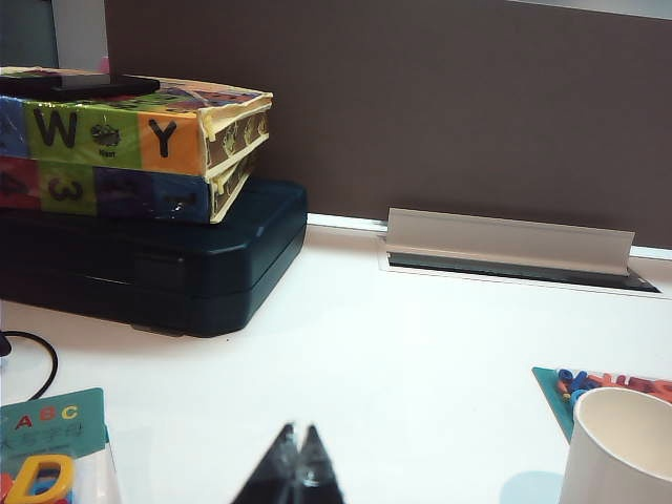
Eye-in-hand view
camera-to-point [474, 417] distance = 38.1 centimetres
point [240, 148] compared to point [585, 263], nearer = point [240, 148]
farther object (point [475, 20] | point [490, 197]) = point [490, 197]
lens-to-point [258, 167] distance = 72.1 centimetres
